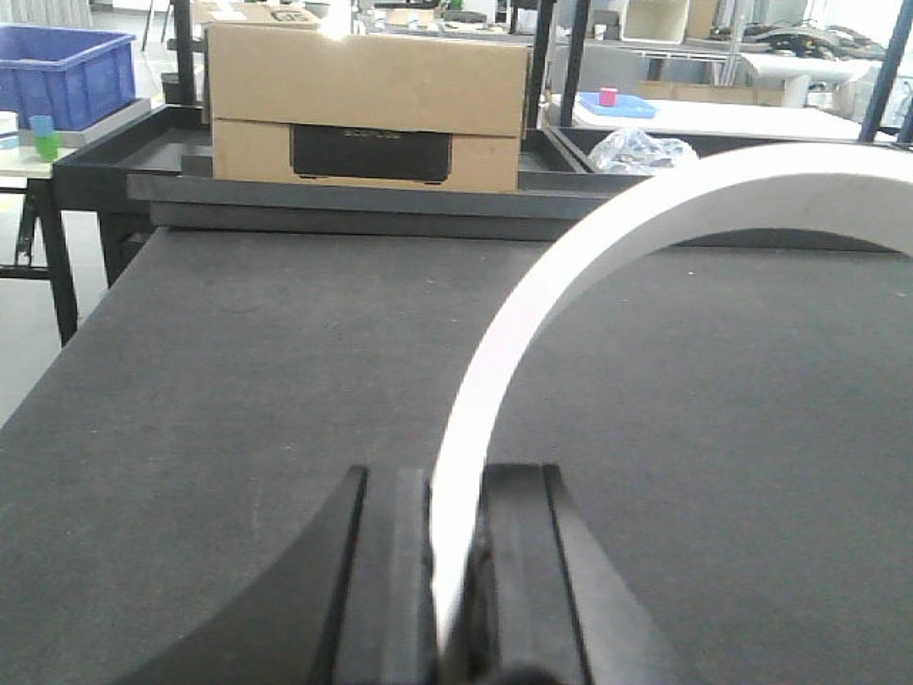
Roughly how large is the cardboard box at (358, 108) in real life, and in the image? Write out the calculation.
Physical size ≈ 44.9 cm
Endpoints: (212, 100), (521, 118)
Apparent size = √((521 - 212)² + (118 - 100)²) = 310 px
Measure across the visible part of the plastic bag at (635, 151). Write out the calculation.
Physical size ≈ 25.9 cm
Endpoints: (591, 151), (694, 151)
Apparent size = 694 - 591 = 103 px
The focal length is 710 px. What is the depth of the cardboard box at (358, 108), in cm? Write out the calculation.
Depth = focal length · physical size / apparent size = 710 · 44.9 / 310 = 102.8 cm
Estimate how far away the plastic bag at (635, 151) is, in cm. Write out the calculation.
Depth = focal length · physical size / apparent size = 710 · 25.9 / 103 = 178.5 cm
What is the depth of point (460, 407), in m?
0.110
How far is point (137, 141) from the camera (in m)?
1.761
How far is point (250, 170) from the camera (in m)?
1.063
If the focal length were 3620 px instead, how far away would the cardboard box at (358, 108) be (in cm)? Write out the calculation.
Depth = focal length · physical size / apparent size = 3620 · 44.9 / 310 = 524.3 cm
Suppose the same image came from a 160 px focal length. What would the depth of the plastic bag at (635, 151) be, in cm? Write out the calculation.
Depth = focal length · physical size / apparent size = 160 · 25.9 / 103 = 40.2 cm
